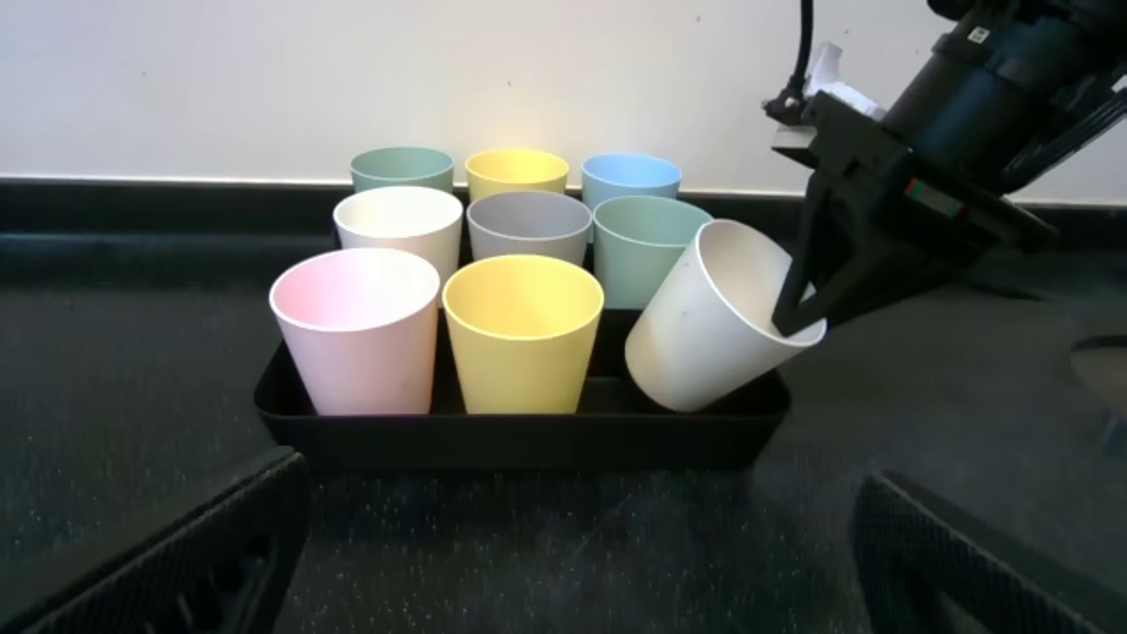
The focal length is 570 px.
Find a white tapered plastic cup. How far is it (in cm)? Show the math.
Pixel: (705, 326)
Opposite edges: (678, 258), (747, 382)
Span in pixels = sqrt((747 - 678)^2 + (382 - 258)^2) = 142 px
Physical span ≈ 6.6 cm
Distance = focal length * physical span / span in pixels = 570 * 6.6 / 142 = 26.5 cm
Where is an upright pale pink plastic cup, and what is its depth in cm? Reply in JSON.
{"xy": [354, 335], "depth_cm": 23.7}
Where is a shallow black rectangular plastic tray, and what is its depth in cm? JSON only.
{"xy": [530, 437], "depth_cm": 27.2}
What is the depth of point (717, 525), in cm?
26.9
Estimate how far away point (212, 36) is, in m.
0.416
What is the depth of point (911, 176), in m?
0.199
